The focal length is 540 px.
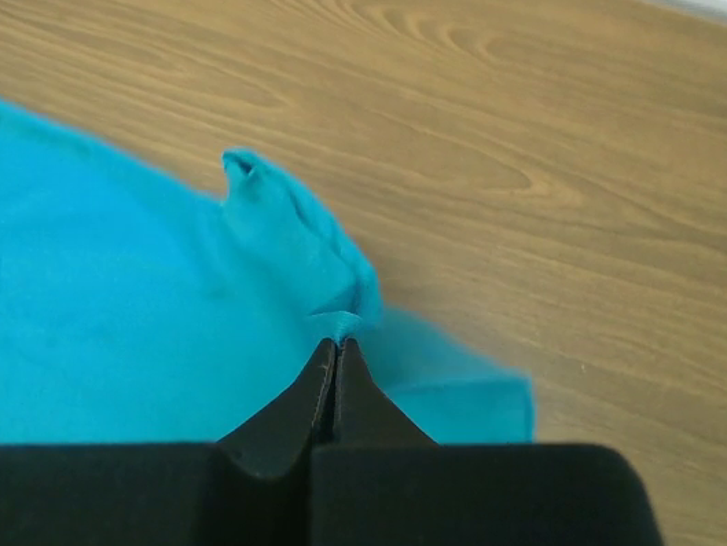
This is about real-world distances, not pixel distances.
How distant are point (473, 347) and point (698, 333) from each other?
0.12m

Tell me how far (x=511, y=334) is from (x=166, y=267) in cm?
19.0

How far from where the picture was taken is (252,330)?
0.29m

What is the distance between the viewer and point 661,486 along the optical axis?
0.27 m

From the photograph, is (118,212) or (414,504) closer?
(414,504)

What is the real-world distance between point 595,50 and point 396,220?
0.516 feet

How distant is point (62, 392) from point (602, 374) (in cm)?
28.6

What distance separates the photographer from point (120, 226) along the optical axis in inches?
11.91

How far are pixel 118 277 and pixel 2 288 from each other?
6.9 cm

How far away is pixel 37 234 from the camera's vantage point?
11.98 inches

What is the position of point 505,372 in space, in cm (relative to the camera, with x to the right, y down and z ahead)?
(7.4, 5.1, 28.0)

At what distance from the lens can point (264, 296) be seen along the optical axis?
11.29 inches

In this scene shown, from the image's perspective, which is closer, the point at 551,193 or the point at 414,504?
the point at 414,504

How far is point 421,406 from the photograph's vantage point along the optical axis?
275 millimetres

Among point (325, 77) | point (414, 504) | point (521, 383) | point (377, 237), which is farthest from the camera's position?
point (325, 77)

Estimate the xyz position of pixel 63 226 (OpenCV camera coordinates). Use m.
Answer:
(-0.171, -0.027, 0.304)

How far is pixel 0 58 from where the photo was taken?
1.102ft

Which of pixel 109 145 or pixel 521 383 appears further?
pixel 109 145

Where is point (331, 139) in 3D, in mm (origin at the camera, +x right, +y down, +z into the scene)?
(-18, -77, 313)

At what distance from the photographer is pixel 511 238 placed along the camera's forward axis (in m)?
0.29

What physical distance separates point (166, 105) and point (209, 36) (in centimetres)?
5.1

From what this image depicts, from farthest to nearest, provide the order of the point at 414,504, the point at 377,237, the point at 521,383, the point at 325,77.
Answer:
the point at 325,77, the point at 377,237, the point at 521,383, the point at 414,504

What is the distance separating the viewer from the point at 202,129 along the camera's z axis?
0.32 meters
